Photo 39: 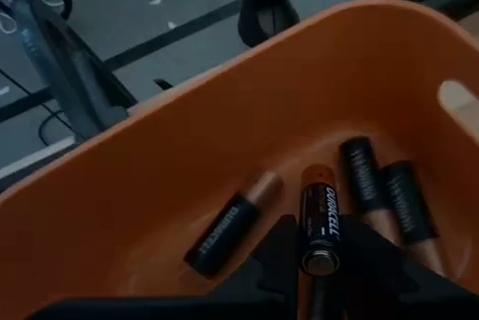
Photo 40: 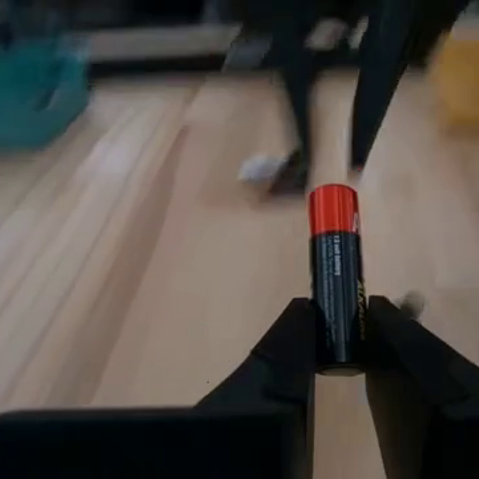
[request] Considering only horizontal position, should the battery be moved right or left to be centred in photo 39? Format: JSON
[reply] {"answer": "left"}
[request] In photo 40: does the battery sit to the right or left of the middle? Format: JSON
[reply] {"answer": "right"}
